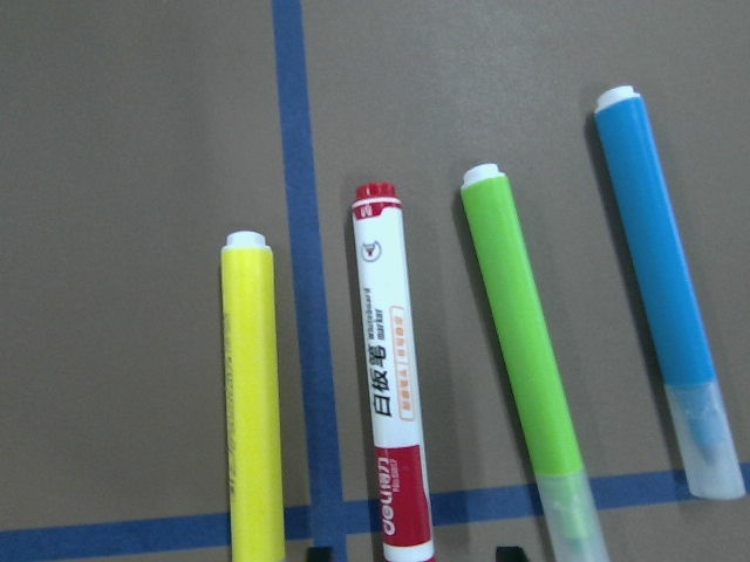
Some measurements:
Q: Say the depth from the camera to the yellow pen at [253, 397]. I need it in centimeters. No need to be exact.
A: That's 16cm.
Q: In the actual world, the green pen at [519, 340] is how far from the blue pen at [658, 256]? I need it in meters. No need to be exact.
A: I get 0.05m.
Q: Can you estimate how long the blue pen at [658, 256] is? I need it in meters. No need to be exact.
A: Best guess, 0.13m.
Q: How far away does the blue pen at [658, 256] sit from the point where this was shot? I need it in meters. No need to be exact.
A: It's 0.17m away.
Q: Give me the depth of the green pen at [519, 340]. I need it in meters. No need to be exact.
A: I'd say 0.17m.
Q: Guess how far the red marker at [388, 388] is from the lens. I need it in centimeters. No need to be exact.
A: It's about 16cm away.
